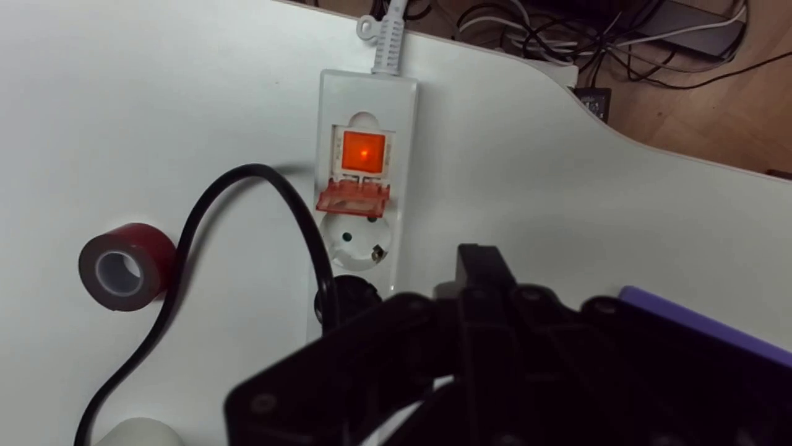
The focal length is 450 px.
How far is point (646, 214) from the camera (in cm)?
27.0
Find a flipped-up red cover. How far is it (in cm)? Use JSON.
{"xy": [352, 200], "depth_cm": 22.4}
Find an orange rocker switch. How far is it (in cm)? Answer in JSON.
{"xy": [364, 152], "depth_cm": 23.1}
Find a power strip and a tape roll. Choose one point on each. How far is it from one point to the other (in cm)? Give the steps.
Power strip: at (401, 161), depth ~ 23.1 cm
Tape roll: at (151, 250), depth ~ 27.7 cm
Difference in the image plane ~ 15.9 cm
Depth difference = 27.7 - 23.1 = 4.6 cm
Total distance = sqrt(difference in the image plane**2 + depth difference**2) = sqrt(15.9**2 + 4.6**2) = 16.6 cm
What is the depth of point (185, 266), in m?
0.299
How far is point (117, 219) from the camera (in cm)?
29.3
